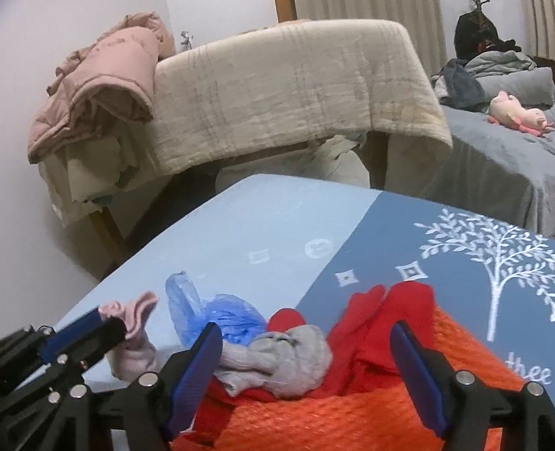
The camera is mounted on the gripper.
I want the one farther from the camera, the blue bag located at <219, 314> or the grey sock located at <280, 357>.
blue bag
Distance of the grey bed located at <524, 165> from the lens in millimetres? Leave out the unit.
491
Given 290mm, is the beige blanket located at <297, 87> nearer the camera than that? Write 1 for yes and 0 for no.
0
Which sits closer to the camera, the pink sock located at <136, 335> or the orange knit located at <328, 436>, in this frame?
orange knit
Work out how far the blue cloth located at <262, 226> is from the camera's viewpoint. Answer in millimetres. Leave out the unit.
356
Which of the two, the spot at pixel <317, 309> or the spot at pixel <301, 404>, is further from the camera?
spot at pixel <317, 309>
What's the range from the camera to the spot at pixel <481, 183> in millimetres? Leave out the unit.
671
